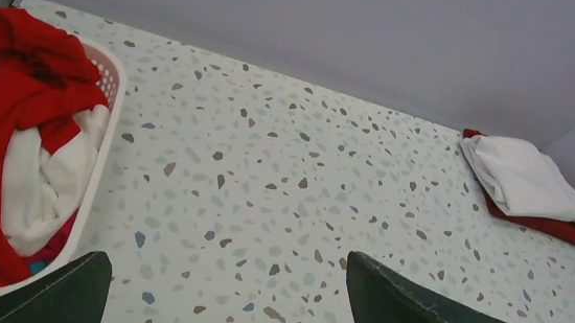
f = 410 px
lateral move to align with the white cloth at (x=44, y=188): left: 189 millimeters
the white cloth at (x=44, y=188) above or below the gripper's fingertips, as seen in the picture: above
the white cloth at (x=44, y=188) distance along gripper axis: 185 millimeters
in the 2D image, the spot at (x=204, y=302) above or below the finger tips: below
